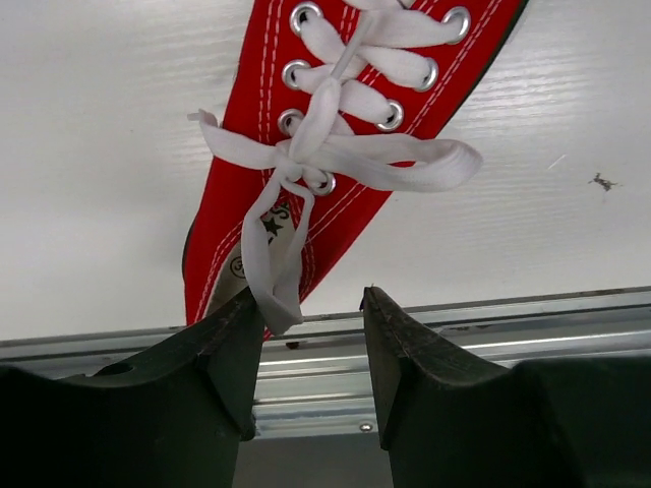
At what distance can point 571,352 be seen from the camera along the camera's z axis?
24.7cm

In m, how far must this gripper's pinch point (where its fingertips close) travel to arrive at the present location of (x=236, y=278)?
0.03

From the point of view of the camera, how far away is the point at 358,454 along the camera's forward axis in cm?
33.2

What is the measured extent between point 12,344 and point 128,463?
10.99 inches

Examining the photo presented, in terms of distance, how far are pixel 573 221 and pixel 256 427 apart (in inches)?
10.13

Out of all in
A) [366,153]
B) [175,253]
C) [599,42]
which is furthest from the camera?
[175,253]

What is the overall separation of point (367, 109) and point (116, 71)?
113mm

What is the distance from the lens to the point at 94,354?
267mm

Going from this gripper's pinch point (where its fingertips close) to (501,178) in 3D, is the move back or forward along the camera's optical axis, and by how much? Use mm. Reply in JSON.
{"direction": "forward", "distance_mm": 41}

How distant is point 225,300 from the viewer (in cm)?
16.4

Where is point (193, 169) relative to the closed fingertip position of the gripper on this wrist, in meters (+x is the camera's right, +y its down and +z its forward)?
(-0.059, -0.055, 0.042)

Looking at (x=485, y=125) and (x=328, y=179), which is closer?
(x=328, y=179)

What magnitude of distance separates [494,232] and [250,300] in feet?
0.45

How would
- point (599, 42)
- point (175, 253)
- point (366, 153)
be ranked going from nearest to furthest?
point (366, 153) → point (599, 42) → point (175, 253)

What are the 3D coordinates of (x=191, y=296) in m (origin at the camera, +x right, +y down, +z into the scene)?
(-0.060, 0.021, 0.175)

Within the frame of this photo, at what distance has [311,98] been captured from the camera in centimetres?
12.6

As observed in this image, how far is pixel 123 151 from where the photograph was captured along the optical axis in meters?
0.19

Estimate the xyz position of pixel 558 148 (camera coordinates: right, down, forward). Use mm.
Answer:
(106, -46, 181)

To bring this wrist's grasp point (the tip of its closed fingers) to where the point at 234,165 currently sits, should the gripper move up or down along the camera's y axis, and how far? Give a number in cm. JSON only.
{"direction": "up", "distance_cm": 4.6}

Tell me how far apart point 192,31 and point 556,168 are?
0.564 ft

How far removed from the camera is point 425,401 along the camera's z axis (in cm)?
6.2

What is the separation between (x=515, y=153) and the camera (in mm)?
183

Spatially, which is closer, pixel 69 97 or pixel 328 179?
pixel 328 179

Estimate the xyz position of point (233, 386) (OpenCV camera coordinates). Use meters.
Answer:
(-0.026, 0.038, 0.109)

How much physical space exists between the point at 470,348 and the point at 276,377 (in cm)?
13.0

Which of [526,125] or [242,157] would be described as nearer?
[242,157]

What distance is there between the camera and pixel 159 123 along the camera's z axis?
0.588ft
